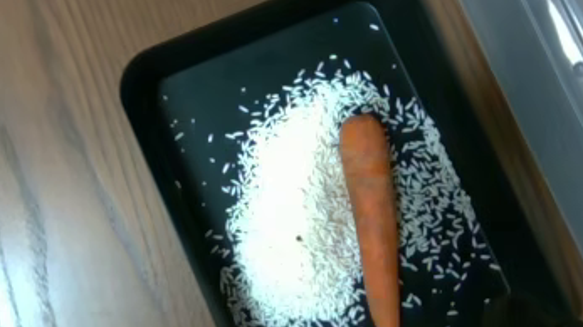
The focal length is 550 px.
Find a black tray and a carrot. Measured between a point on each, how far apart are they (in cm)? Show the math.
Black tray: at (227, 64), depth ≈ 35.4 cm
Carrot: at (365, 146), depth ≈ 32.6 cm
Offset across the image ≈ 9.7 cm
Depth offset = 35.4 - 32.6 = 2.8 cm
Distance = √(offset across the image² + depth offset²) = √(9.7² + 2.8²) = 10.1 cm
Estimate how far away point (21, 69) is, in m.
0.350
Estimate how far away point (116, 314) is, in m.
0.333
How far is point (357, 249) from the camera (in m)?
0.341
